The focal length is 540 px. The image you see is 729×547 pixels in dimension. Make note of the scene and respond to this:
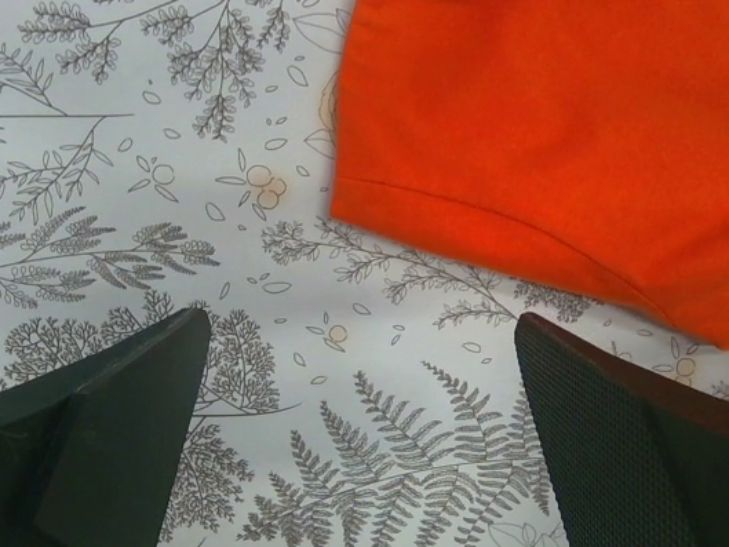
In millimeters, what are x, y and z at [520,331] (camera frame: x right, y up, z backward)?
(42, -16, -147)

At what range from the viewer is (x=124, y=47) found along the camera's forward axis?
200 mm

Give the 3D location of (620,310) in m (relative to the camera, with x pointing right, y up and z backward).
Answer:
(0.115, -0.017, -0.242)

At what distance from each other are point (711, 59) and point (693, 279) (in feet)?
0.288

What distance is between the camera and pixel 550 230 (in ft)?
0.670

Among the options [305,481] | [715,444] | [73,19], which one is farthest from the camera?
[305,481]

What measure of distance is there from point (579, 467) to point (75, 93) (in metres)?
0.208

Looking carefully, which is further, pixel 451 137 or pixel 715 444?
pixel 451 137

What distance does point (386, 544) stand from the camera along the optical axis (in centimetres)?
24.5

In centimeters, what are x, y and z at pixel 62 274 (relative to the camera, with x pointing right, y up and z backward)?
(-11.8, 0.0, -21.0)

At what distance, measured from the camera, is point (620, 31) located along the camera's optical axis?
0.685 feet

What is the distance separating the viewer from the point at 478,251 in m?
0.212

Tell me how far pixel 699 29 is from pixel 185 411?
0.235m

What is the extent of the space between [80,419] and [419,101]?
16.5 cm

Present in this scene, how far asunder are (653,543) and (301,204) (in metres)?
0.168

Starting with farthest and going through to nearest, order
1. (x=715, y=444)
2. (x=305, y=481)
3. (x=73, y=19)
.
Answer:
(x=305, y=481), (x=73, y=19), (x=715, y=444)

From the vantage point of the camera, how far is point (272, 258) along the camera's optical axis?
8.62 inches

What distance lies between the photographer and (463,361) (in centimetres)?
23.6

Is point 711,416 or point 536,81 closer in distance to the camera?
point 711,416

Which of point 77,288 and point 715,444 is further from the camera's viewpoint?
point 77,288

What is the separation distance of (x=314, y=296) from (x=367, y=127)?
71 mm

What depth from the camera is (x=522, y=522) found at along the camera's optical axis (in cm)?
25.2

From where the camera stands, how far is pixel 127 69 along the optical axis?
20.1 centimetres
